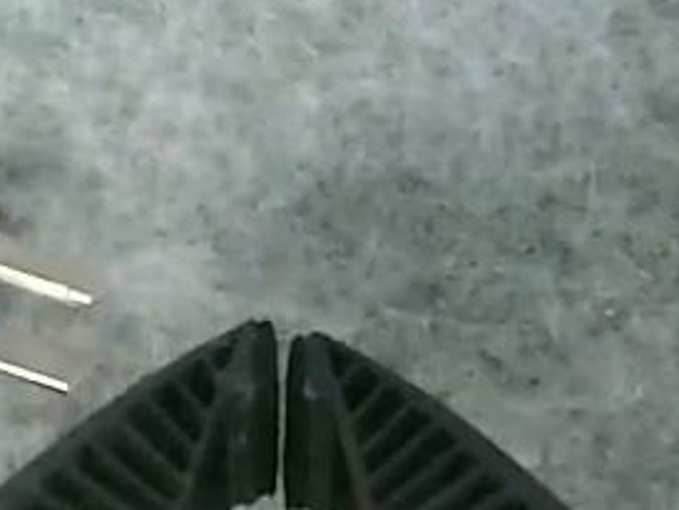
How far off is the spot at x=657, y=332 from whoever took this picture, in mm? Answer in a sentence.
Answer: From the look of it, the spot at x=657, y=332 is 142 mm from the camera.
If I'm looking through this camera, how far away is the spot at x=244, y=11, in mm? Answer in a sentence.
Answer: In this image, the depth of the spot at x=244, y=11 is roughly 131 mm.
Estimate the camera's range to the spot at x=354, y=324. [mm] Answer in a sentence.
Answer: The camera is separated from the spot at x=354, y=324 by 138 mm.
